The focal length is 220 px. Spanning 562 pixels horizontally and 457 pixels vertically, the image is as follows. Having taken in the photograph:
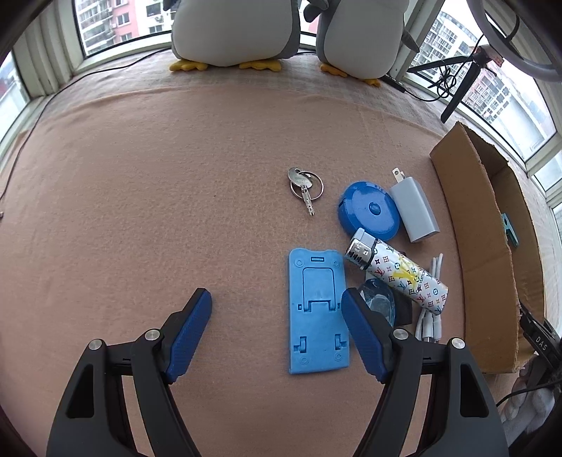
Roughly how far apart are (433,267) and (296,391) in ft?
0.420

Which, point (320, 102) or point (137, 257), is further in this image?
point (320, 102)

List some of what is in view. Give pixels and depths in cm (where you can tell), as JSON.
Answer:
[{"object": "blue stand", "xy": [316, 313], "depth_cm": 11.6}, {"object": "blue round case", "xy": [369, 211], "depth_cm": 14.0}, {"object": "box", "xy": [481, 246]}, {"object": "white cable", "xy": [430, 316]}, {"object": "blanket", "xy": [141, 211], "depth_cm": 13.0}, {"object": "patterned lighter", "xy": [400, 272], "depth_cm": 11.3}]

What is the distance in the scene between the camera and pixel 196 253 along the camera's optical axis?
12.6 cm

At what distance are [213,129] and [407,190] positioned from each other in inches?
6.46

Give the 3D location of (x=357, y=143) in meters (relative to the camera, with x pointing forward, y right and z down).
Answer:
(0.183, 0.077, -0.085)

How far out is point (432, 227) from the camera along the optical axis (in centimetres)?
12.3

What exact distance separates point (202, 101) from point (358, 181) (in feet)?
0.552

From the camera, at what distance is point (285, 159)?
0.162 meters

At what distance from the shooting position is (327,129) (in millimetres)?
184

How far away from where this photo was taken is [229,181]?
147 mm

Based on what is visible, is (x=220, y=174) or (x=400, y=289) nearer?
(x=400, y=289)

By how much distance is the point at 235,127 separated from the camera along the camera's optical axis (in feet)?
0.554

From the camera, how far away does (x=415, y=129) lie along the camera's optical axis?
0.221 meters

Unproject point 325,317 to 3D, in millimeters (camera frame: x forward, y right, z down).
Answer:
(115, 28, 48)

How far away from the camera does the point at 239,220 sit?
138mm

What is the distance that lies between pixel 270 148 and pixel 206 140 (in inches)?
2.12

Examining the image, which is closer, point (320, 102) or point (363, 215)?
point (363, 215)
